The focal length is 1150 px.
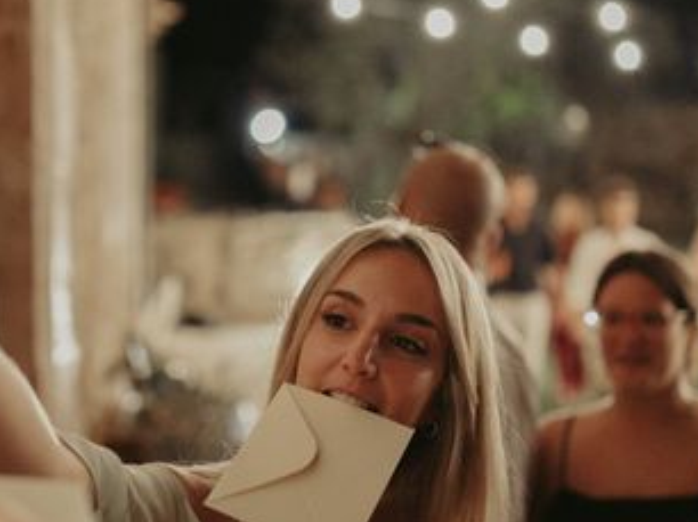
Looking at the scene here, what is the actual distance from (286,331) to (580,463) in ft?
3.98

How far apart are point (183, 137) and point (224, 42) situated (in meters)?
2.76

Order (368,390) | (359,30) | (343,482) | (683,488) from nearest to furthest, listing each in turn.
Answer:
(343,482) < (368,390) < (683,488) < (359,30)

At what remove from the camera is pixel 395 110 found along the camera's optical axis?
2053 centimetres

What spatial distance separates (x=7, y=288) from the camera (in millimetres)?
3594

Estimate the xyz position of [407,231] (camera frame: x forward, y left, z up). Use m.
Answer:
(1.94, -0.10, 0.05)

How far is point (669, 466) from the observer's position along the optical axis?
2838 mm

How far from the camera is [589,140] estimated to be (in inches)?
894

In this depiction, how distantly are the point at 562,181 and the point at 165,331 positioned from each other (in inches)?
570

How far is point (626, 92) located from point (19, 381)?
2245 centimetres

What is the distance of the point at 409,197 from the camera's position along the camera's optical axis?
3469 mm

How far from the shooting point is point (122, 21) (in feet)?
26.0

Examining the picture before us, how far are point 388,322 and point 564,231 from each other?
8565 millimetres

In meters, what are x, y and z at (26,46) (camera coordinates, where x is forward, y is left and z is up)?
(3.59, 1.03, 0.69)

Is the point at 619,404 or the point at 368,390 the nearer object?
the point at 368,390

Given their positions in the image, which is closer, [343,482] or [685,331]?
[343,482]

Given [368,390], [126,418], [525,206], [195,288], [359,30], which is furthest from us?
[359,30]

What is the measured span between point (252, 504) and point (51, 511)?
48 centimetres

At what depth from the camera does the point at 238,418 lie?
241 inches

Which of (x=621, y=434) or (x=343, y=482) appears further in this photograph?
(x=621, y=434)

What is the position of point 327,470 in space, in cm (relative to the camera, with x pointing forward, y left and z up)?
(149, 3, -27)

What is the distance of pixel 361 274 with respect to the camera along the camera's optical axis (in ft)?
6.21

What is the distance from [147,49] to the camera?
11251 millimetres
